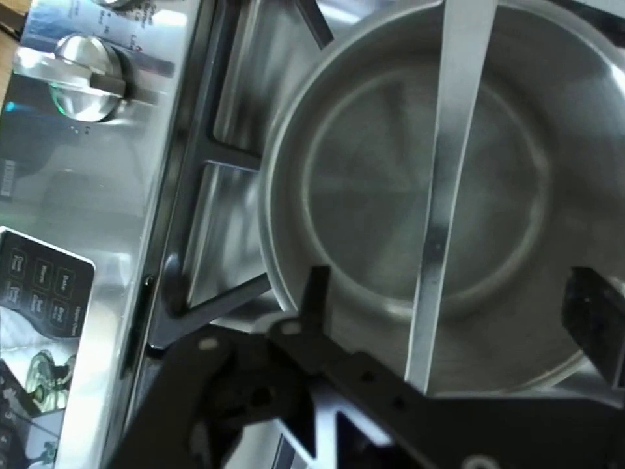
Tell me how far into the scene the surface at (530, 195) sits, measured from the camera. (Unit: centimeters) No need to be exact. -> 28cm.
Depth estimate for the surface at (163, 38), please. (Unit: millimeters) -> 301mm.
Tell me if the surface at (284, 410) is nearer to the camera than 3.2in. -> No.
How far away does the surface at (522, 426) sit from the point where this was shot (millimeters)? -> 85mm.
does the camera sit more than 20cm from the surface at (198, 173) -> Yes.
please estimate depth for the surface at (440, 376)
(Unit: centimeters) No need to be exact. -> 23cm.
